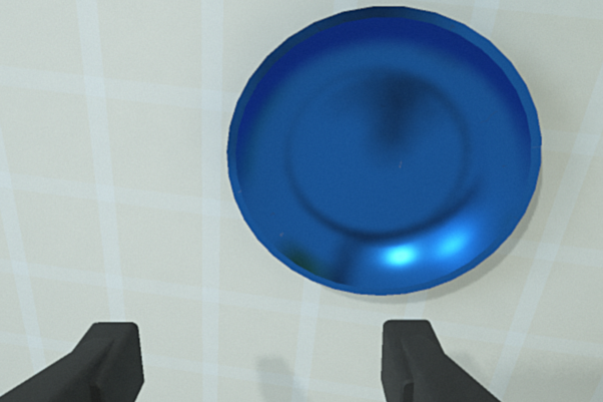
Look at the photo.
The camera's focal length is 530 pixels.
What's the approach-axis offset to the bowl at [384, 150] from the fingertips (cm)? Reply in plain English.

The gripper's remaining advance to be level with the bowl is 6.7 centimetres.

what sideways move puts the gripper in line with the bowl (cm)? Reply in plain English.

Compared with the fingertips, the bowl sits off to the side by 3.7 centimetres right.

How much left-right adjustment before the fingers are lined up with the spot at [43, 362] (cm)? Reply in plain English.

The left/right gap between the gripper fingers and the spot at [43, 362] measures 11.3 centimetres left.

